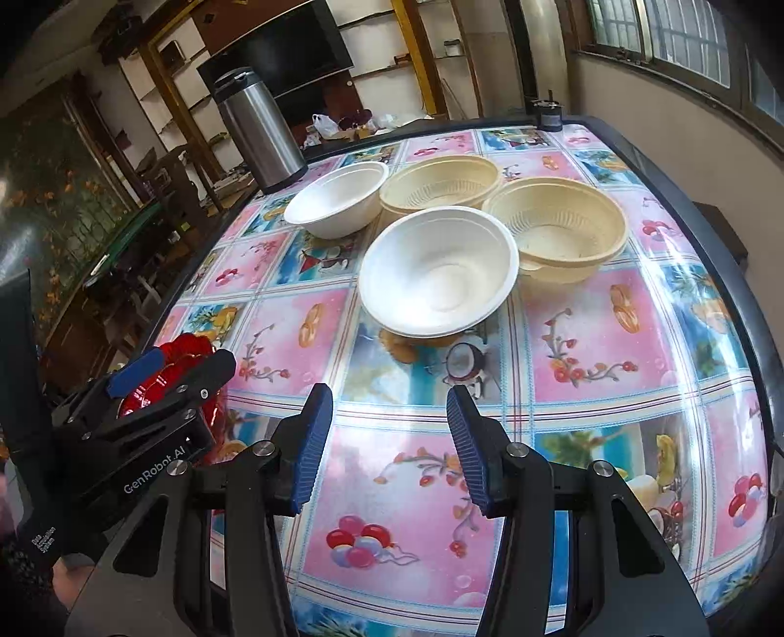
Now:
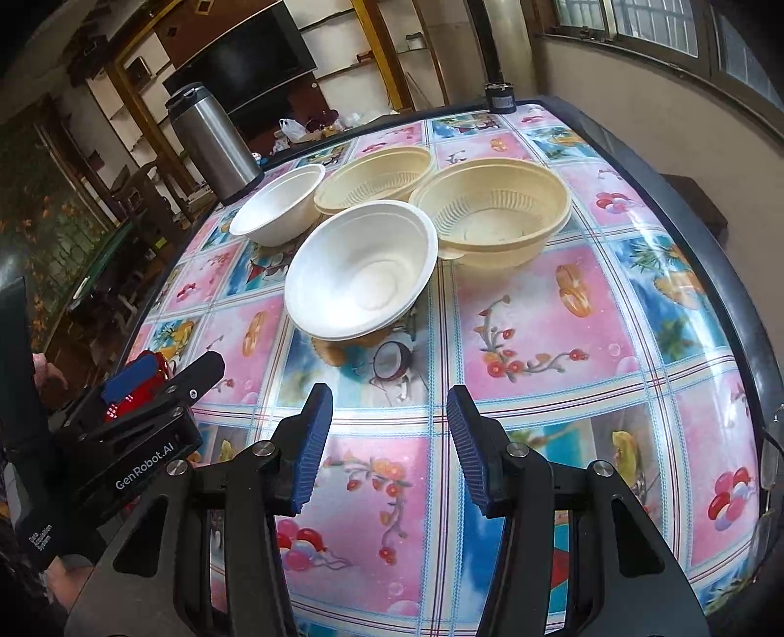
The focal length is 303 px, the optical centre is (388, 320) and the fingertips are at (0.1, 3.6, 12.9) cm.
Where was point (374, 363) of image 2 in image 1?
[447, 363]
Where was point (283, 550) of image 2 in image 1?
[344, 547]
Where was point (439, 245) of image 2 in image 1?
[519, 256]
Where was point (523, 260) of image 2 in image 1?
[582, 277]
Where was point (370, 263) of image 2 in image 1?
[441, 266]
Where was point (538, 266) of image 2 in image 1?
[595, 284]
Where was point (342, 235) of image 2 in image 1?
[416, 235]
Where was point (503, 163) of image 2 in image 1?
[563, 183]
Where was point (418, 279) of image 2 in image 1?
[500, 286]
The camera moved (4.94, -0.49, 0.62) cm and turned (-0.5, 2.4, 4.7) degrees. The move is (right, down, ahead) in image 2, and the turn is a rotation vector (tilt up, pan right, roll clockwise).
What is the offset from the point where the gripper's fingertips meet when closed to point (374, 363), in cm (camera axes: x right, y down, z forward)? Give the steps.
Match in image 1: (447, 363)
Lens distortion: small
Corrected for the turn = (447, 363) rotated by (0.5, -2.4, -4.7) degrees = (437, 356)
Disparity in x = 437 - 374 = 63 px
Pixels from centre = 437 - 388 = 49 px
Depth = (focal length × move right - pixels from centre × move ahead) / disparity = (303 × 4.94 - 49 × 0.62) / 63 = (1496.82 - 30.38) / 63 = 1466.44 / 63 = 23.3 cm
Right of the camera = (x - centre x) × depth / focal length = (374 - 388) × 23.3 / 303 = -1.1 cm
Down from the camera = (y - centre y) × depth / focal length = (363 - 320) × 23.3 / 303 = 3.3 cm
Offset = (right, down, depth) - fingertips = (-1.1, 3.3, 23.3) - (0.1, 3.6, 12.9) = (-1.2, -0.3, 10.4) cm
Between the fingers? no
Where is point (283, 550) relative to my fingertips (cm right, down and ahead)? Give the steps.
Match in image 1: (344, 547)
Lens distortion: too large to triangulate
Depth by eye ≈ 15.7 cm
Right of the camera ≈ -7.4 cm
Down from the camera ≈ 16.1 cm
Offset = (right, down, depth) - fingertips = (-7.4, 16.1, 15.7) - (0.1, 3.6, 12.9) = (-7.5, 12.5, 2.8) cm
Between the fingers? no
